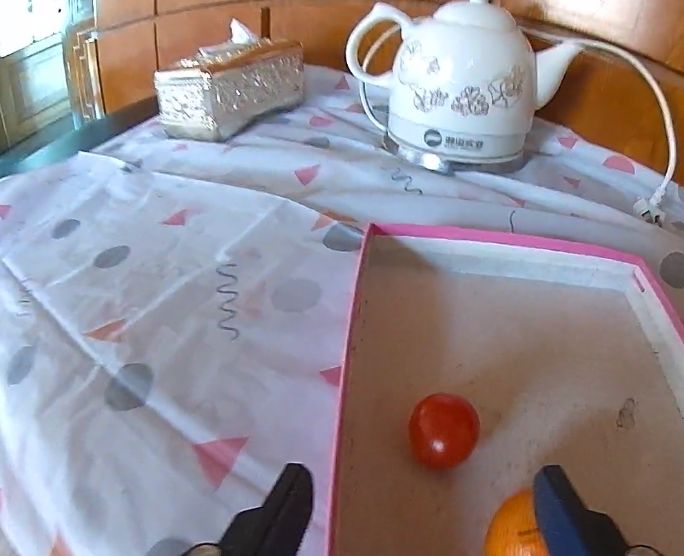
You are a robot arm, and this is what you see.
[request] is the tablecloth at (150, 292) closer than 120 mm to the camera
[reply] no
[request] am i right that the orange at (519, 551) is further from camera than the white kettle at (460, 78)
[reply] no
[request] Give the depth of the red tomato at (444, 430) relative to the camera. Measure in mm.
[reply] 150 mm
